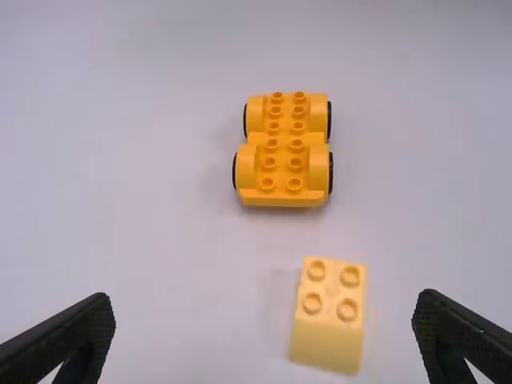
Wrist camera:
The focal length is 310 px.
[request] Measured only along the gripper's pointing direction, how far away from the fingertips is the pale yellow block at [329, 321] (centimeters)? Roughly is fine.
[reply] 3
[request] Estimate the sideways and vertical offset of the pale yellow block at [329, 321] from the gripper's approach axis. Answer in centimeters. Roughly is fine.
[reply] 3 to the right, 4 down
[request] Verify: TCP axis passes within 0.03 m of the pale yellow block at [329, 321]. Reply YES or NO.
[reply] NO
